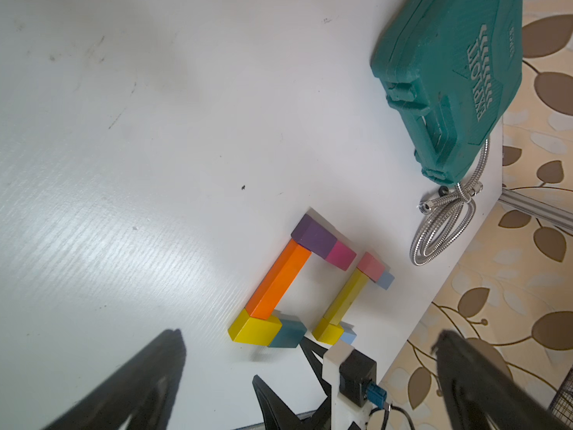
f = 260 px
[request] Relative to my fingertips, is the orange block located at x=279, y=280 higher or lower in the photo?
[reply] Higher
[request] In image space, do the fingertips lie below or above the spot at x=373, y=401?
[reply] Above
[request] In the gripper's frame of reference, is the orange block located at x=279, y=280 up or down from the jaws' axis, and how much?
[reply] Down 116 millimeters
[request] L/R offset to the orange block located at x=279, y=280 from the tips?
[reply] Left 33 millimeters
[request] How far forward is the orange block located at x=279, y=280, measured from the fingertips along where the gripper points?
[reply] ~152 millimeters
